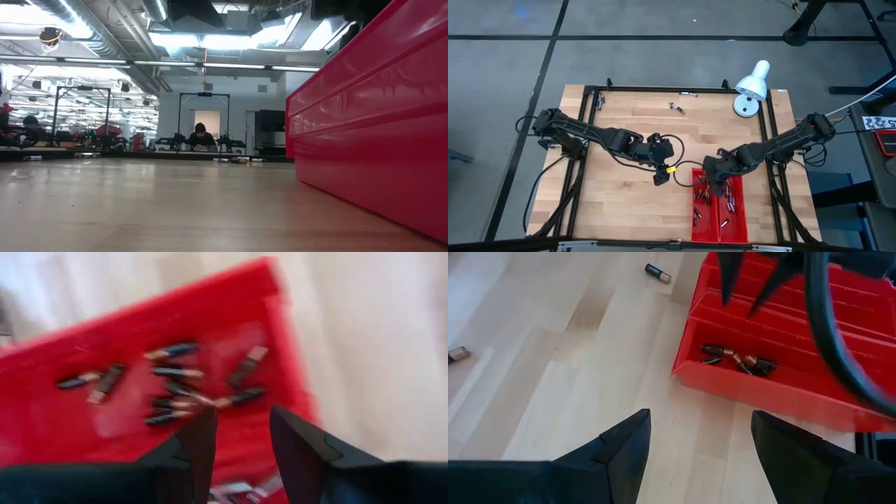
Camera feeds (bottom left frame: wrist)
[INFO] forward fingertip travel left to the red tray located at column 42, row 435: 11 cm
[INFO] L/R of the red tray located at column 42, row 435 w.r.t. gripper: left
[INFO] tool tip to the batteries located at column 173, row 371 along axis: 11 cm
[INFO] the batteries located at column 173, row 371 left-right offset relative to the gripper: left: 6 cm
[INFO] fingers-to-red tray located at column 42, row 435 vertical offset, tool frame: down: 9 cm
